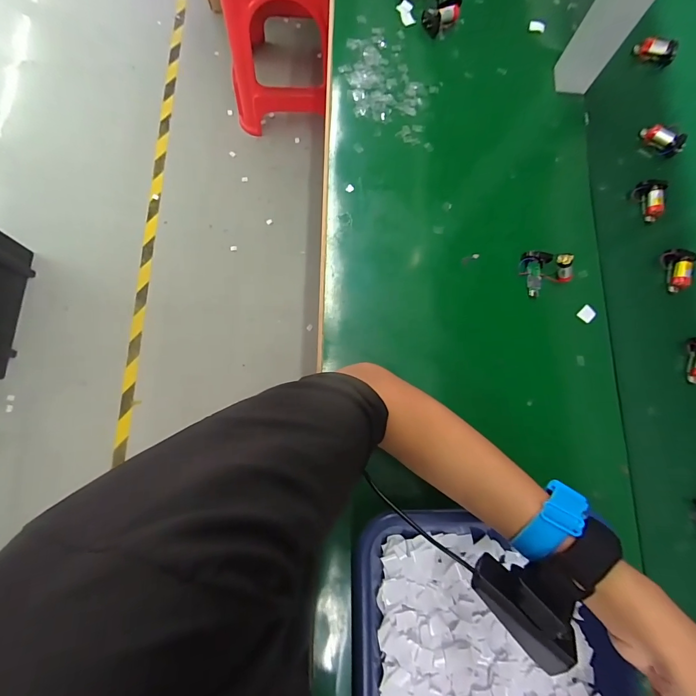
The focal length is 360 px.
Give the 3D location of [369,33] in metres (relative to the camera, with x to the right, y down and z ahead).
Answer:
(0.028, -0.417, 0.479)

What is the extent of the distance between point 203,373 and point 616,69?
1149mm

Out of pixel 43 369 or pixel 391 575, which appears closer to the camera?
pixel 391 575

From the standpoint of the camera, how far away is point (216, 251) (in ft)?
3.93

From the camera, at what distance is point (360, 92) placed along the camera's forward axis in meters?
0.47

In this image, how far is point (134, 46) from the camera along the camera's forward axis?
135.6cm

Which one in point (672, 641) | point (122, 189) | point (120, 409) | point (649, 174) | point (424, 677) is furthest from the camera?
point (122, 189)

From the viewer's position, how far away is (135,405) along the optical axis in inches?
42.44

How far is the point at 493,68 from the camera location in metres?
0.49

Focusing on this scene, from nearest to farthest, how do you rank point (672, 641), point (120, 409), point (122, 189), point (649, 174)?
point (672, 641), point (649, 174), point (120, 409), point (122, 189)

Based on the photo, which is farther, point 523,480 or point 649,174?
point 649,174

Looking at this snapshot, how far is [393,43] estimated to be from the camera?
48.2 centimetres

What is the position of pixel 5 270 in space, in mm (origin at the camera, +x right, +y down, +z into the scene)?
(-996, -224, 1049)

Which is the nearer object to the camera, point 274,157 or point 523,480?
point 523,480

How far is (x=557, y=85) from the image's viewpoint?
48.4cm

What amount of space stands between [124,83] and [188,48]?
27.0cm

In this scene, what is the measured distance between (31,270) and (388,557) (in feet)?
4.46

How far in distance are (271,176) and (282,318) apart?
0.51 meters

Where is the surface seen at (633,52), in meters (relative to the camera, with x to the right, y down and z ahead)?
(0.408, -0.423, 0.516)

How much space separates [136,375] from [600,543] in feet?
3.88

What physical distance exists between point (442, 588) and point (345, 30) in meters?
0.68

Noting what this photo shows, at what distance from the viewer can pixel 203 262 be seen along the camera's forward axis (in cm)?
118.6

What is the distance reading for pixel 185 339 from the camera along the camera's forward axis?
113.5cm
